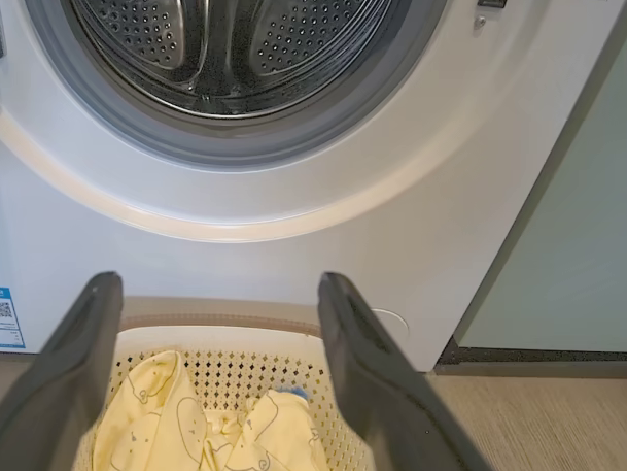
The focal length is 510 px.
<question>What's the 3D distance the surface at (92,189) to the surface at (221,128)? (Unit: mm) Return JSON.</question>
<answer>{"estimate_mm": 138}</answer>
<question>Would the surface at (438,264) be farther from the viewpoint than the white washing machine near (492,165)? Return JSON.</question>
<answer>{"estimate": true}</answer>
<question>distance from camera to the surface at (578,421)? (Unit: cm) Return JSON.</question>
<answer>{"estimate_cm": 72.5}</answer>
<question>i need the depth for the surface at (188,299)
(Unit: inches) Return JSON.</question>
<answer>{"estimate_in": 21.7}</answer>
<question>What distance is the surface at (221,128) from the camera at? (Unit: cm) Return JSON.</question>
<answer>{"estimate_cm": 45.7}</answer>
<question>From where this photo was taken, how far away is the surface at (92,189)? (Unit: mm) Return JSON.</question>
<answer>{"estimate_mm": 457}</answer>
